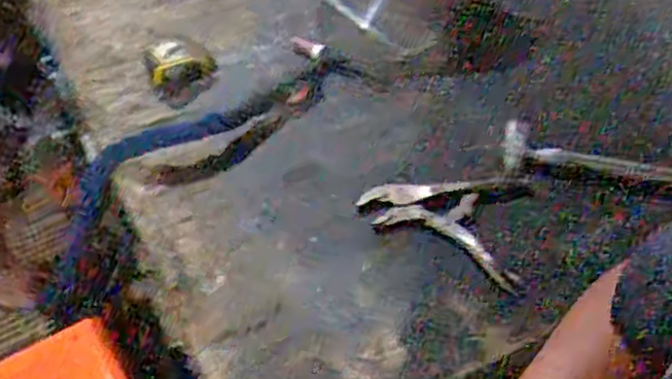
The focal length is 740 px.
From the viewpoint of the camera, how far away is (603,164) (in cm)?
93.5

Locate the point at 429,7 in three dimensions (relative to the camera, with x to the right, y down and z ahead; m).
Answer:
(0.129, -0.250, 1.011)

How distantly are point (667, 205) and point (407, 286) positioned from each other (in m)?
0.324

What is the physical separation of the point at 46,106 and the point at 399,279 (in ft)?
2.221

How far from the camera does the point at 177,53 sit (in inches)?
40.17

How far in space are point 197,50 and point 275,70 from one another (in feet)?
0.363

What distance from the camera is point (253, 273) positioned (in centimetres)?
83.6

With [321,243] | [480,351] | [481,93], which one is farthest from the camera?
[481,93]

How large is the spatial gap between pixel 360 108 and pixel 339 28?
0.151 metres

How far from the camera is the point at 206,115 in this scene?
39.73 inches

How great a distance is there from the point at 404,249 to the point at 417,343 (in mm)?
118

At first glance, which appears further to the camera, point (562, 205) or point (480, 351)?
point (562, 205)

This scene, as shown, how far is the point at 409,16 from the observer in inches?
41.01

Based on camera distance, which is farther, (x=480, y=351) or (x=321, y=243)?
(x=321, y=243)

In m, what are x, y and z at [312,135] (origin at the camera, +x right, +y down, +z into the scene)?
(-0.033, -0.075, 1.019)

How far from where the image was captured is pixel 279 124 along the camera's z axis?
39.96 inches

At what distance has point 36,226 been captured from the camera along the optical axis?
1492mm

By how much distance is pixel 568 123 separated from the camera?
0.913m

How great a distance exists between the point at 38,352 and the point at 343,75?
0.579 metres

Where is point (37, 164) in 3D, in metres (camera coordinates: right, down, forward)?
(-0.501, -0.042, 1.250)

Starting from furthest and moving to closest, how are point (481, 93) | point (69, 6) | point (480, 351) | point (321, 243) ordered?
point (69, 6) → point (481, 93) → point (321, 243) → point (480, 351)

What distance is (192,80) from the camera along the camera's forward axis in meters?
1.029
